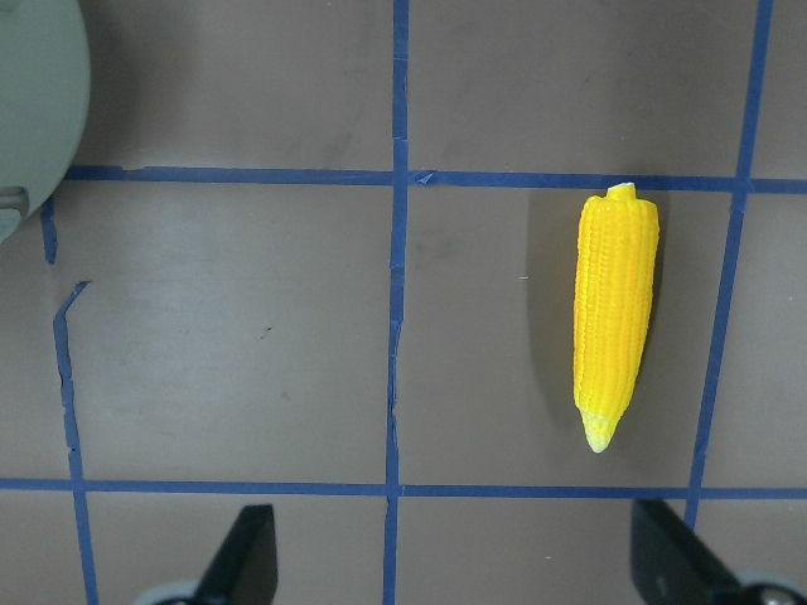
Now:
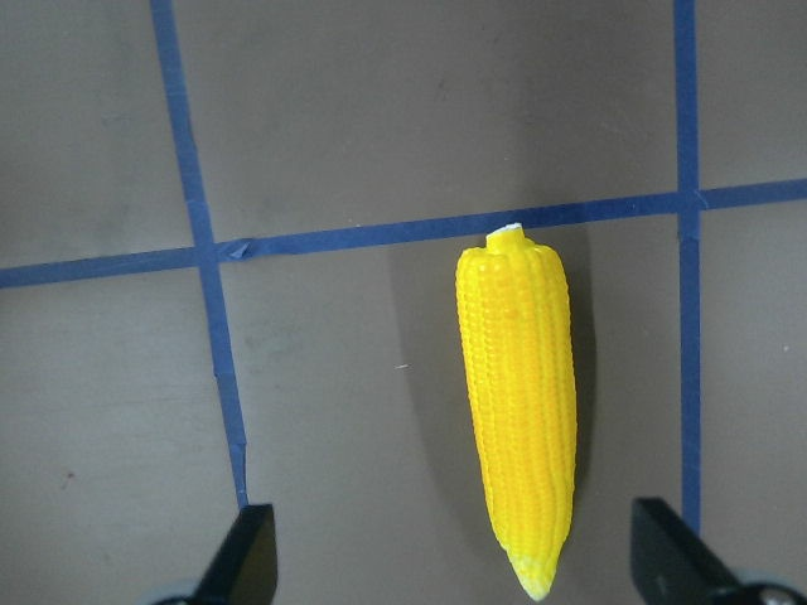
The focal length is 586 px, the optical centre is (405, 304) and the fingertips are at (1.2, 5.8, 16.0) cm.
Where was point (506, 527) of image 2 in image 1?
[589, 393]
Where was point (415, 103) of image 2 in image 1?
[566, 90]
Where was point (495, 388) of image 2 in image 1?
[602, 292]
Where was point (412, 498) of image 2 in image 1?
[515, 374]
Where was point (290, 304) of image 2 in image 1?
[453, 222]
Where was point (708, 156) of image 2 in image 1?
[759, 156]
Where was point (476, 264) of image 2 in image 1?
[603, 205]
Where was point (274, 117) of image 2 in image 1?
[466, 86]
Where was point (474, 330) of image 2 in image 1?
[594, 251]
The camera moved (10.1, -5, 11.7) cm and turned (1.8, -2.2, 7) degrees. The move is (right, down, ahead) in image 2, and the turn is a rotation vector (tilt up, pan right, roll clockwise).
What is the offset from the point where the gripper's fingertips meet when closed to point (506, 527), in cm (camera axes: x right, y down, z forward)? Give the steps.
In image 1: (589, 393)
Lens distortion: small
With the camera's turn undone = (589, 393) rotated by (-1.8, 2.2, -7) degrees = (626, 388)
Shift in y = 388 - 527 = -139 px
Pixels from centre = 388 - 304 = 84 px
Depth = (focal length * move down - pixels from centre * move ahead) / shift = (586 * (-5) - 84 * 11.7) / (-139) = (-2930 - 982.8) / (-139) = -3912.8 / (-139) = 28.1 cm
Right of the camera = (x - centre x) * depth / focal length = (506 - 405) * 28.1 / 586 = 4.8 cm
Down from the camera = (y - centre y) * depth / focal length = (527 - 304) * 28.1 / 586 = 10.7 cm
Offset = (right, down, depth) - fingertips = (4.8, 10.7, 28.1) - (1.2, 5.8, 16.0) = (3.6, 4.9, 12.1) cm
If I closed now, would that point be between the fingertips? no
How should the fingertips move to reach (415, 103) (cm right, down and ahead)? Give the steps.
In image 1: (566, 90)
Lens distortion: small
With the camera's turn undone = (566, 90) rotated by (-1.8, 2.2, -7) degrees = (562, 89)
Shift in x = 562 - 415 = 147 px
Pixels from centre = 562 - 405 = 157 px
Depth = (focal length * move right - pixels from centre * move ahead) / shift = (586 * 10.1 - 157 * 11.7) / 147 = (5918.6 - 1836.9) / 147 = 4081.7 / 147 = 27.8 cm
Right of the camera = (x - centre x) * depth / focal length = (415 - 405) * 27.8 / 586 = 0.5 cm
Down from the camera = (y - centre y) * depth / focal length = (103 - 304) * 27.8 / 586 = -9.5 cm
Offset = (right, down, depth) - fingertips = (0.5, -9.5, 27.8) - (1.2, 5.8, 16.0) = (-0.7, -15.3, 11.8) cm
If I closed now, would that point be between the fingertips? no
